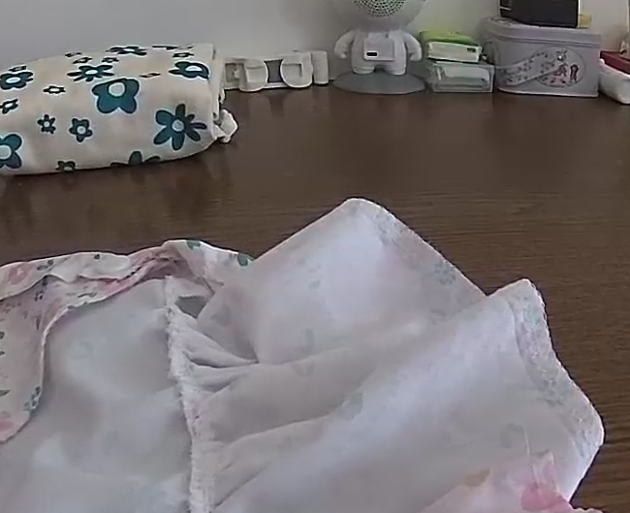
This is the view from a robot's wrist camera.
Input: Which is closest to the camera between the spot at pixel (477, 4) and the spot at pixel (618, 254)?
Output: Closer: the spot at pixel (618, 254)
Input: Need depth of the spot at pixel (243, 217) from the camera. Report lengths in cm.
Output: I'd say 37.1 cm.
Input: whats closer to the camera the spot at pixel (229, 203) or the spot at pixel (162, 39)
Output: It's the spot at pixel (229, 203).
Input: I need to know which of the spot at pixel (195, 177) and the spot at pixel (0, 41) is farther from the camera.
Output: Looks like the spot at pixel (0, 41).
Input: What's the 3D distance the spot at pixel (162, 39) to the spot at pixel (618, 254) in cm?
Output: I'd say 48.2 cm.
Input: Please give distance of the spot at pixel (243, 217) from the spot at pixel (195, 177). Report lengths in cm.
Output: approx 7.3 cm
